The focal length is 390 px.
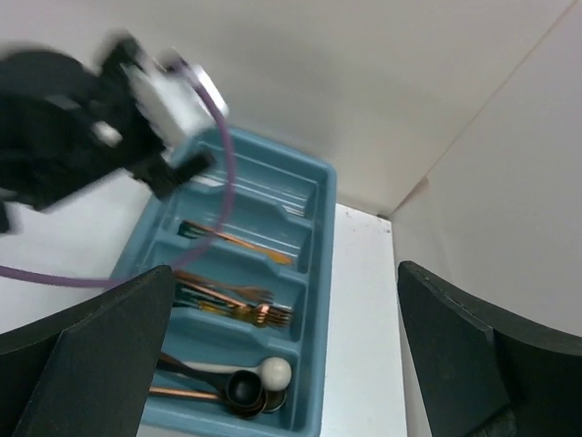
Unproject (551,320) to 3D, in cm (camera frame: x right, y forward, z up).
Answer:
(29.3, 42.6, -11.5)

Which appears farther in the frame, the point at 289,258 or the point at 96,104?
the point at 289,258

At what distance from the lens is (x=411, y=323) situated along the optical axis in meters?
0.13

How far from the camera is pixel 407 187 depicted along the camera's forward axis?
2.668 ft

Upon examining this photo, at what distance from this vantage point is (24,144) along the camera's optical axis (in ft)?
0.85

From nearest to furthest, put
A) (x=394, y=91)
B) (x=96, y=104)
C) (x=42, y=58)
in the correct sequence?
1. (x=42, y=58)
2. (x=96, y=104)
3. (x=394, y=91)

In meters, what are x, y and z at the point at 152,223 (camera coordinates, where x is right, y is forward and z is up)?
(-0.196, 0.553, -0.007)

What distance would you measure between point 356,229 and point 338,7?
1.399 ft

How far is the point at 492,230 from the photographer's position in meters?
0.56

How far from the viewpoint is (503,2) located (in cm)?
52.7

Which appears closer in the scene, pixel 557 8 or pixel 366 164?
pixel 557 8

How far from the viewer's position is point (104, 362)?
9.7 cm

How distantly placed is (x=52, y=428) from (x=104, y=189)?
0.65 meters

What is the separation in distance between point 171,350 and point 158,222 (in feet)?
0.59

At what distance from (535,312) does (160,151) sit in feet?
1.48

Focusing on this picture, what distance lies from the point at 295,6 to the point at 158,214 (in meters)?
0.36

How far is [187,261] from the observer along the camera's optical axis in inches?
23.16

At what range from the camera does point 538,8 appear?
1.726ft

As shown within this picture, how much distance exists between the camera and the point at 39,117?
0.24 meters

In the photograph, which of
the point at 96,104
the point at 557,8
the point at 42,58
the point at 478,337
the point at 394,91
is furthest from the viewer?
the point at 394,91

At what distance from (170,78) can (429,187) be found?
1.917ft

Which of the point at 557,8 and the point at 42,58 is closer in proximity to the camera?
the point at 42,58

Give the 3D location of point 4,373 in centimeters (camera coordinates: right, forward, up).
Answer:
(-4.8, 6.5, -2.6)
